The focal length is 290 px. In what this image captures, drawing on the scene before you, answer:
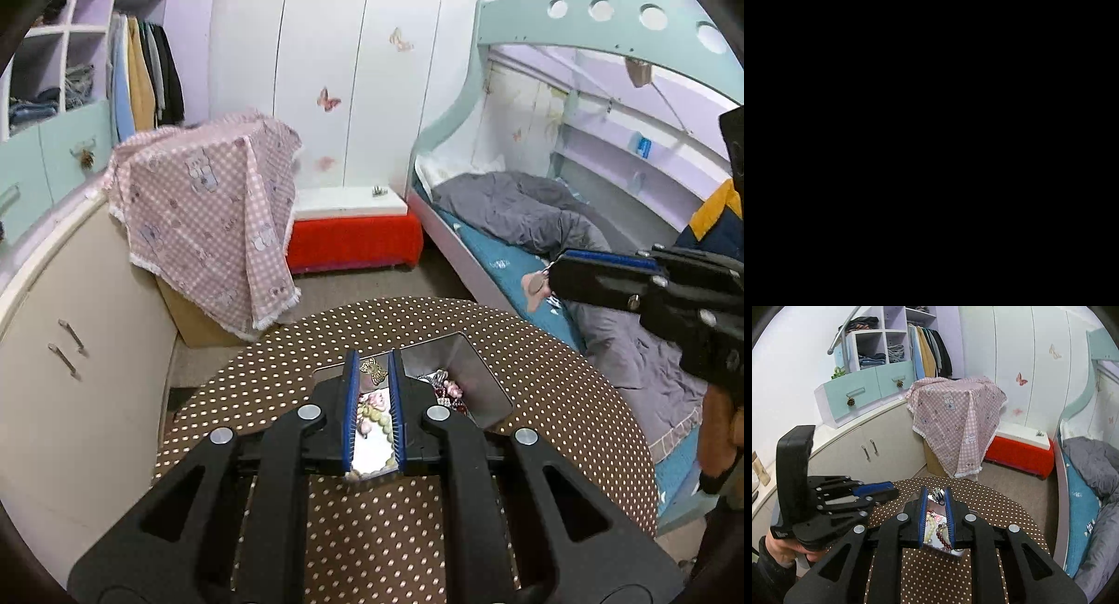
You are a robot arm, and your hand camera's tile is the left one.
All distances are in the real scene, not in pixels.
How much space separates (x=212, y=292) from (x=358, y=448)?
0.840 meters

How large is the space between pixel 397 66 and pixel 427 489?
162.8 centimetres

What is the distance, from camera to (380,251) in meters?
1.469

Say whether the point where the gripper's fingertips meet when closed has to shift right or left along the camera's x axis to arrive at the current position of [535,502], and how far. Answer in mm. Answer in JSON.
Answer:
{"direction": "right", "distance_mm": 34}

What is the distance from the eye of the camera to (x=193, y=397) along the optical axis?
0.770 feet

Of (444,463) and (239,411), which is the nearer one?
(444,463)

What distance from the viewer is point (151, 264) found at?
746 millimetres

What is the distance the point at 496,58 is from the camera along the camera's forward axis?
1.143m

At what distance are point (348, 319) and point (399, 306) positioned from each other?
6.9 centimetres

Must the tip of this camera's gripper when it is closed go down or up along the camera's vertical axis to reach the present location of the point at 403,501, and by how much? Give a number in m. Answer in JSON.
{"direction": "down", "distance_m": 0.143}

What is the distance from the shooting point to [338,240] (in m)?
1.356

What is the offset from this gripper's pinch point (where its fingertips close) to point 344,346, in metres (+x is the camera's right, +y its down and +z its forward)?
(-0.032, 0.032, 0.183)

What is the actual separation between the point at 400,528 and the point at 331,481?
0.071 m

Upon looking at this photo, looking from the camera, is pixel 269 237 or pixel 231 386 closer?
pixel 231 386

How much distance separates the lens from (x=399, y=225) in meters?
1.392

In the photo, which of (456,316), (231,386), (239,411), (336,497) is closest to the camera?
(336,497)

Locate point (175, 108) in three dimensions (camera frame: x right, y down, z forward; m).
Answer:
(-0.860, -0.779, 0.839)

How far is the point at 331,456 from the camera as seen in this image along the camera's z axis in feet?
0.217

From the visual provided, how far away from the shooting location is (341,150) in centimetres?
141.1

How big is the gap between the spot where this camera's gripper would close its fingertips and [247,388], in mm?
190

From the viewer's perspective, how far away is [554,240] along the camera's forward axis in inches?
38.75

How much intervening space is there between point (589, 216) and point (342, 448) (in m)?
1.554

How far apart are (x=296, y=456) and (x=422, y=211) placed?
151.0 centimetres

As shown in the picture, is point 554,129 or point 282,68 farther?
point 554,129

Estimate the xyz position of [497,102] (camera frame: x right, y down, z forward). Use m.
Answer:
(0.755, -1.131, 1.363)

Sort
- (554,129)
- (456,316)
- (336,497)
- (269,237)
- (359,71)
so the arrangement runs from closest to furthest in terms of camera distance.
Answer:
1. (336,497)
2. (456,316)
3. (269,237)
4. (359,71)
5. (554,129)

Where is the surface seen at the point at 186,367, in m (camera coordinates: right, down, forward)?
(-0.779, 0.335, 0.981)
